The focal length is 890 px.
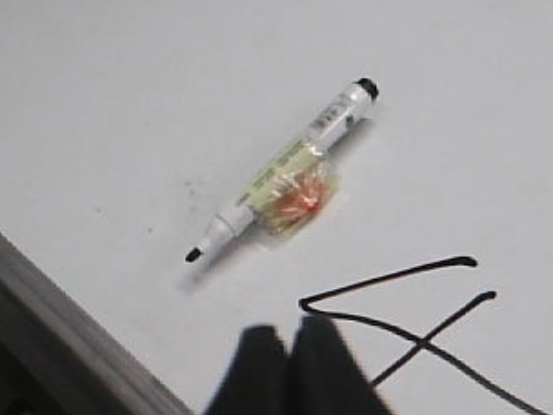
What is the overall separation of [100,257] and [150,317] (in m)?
0.054

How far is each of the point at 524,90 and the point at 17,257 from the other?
284 mm

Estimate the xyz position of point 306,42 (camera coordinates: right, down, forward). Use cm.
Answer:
(1.8, -9.8, 52.4)

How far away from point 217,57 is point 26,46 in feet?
0.513

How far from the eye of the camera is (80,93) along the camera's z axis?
56.5cm

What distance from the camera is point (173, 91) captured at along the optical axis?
0.537 meters

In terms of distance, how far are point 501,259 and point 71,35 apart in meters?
0.349

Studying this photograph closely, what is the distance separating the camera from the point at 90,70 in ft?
1.891

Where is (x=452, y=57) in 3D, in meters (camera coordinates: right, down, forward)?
(0.095, -0.081, 0.478)

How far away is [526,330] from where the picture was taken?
1.224ft

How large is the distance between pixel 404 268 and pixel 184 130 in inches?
6.64

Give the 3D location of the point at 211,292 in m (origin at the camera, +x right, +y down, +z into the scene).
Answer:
(-0.031, 0.041, 0.438)

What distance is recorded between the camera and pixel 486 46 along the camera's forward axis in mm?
474

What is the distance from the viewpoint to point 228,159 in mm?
488

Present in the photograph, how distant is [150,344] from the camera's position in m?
0.429

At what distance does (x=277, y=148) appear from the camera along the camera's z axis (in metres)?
0.481

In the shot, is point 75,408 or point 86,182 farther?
point 86,182

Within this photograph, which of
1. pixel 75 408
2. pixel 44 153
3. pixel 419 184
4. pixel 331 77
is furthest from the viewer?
pixel 44 153

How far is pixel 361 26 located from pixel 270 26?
61 mm

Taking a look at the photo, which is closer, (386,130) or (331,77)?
(386,130)

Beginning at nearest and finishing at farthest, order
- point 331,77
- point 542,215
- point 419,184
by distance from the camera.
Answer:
point 542,215, point 419,184, point 331,77

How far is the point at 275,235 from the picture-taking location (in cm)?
44.6

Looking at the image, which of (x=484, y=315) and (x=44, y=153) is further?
(x=44, y=153)
